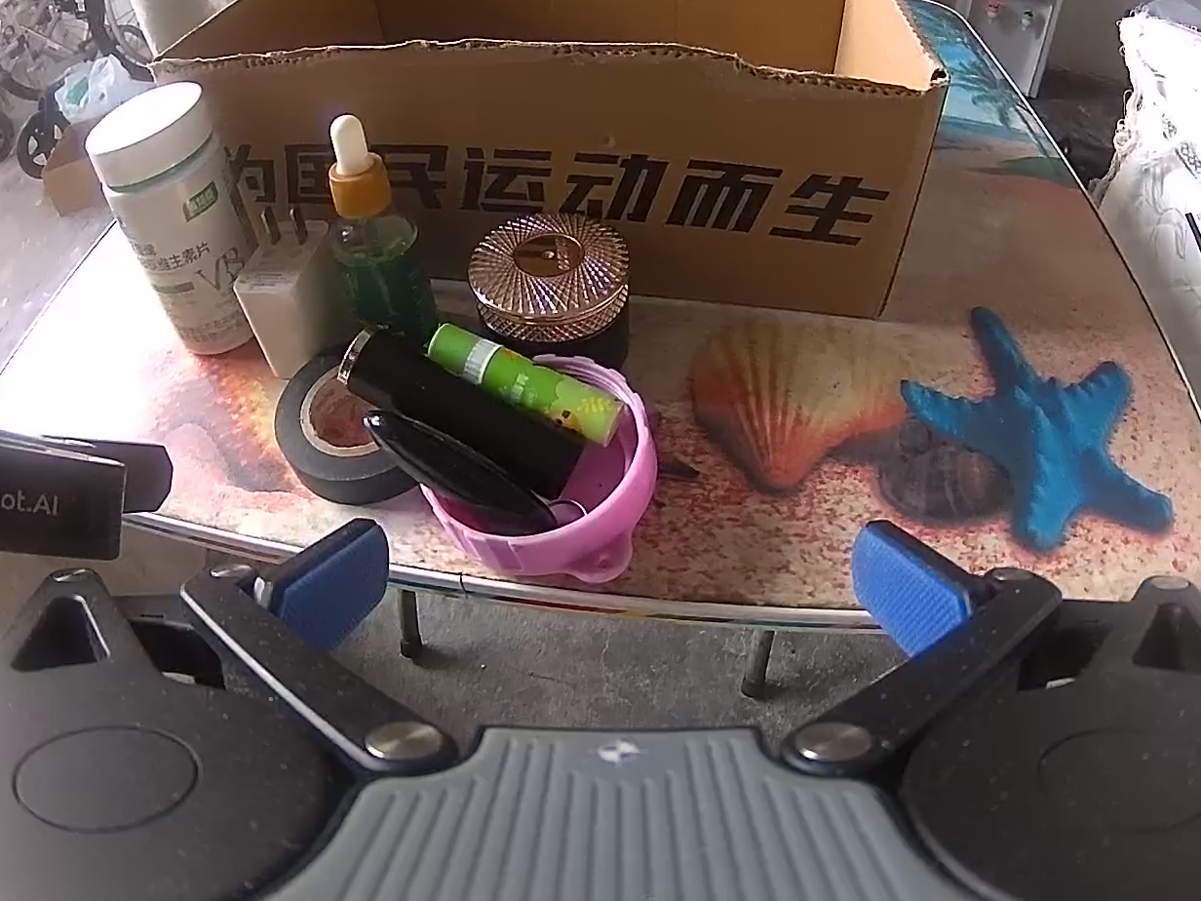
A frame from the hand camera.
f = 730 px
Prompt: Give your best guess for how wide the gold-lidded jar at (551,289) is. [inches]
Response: 2.1 inches.

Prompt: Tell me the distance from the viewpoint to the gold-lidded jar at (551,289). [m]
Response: 0.249 meters.

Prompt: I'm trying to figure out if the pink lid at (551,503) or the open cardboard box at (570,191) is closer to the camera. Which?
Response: The pink lid.

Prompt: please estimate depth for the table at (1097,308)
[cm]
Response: 30.9 centimeters.

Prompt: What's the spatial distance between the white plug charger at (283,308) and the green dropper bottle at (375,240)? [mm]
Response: 45 millimeters.

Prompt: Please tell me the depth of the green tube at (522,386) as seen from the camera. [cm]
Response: 23.2 centimeters.

